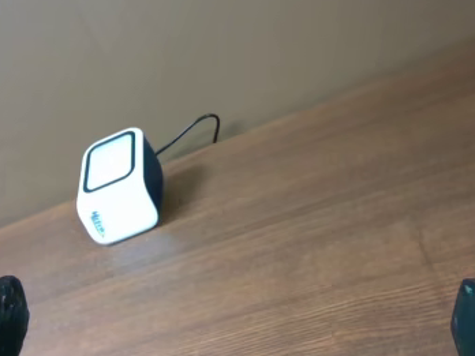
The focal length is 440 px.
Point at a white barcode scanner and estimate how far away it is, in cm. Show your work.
Location: (122, 169)
Edge pixels: (76, 203), (161, 169)
Apparent span = sqrt((161 - 76)**2 + (203 - 169)**2) = 92 px
Real span ~ 10.9 cm
Distance = focal length * real span / apparent span = 440 * 10.9 / 92 = 52.1 cm
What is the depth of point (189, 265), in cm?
42.7
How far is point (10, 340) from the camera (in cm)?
8.9
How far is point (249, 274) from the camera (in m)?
0.379
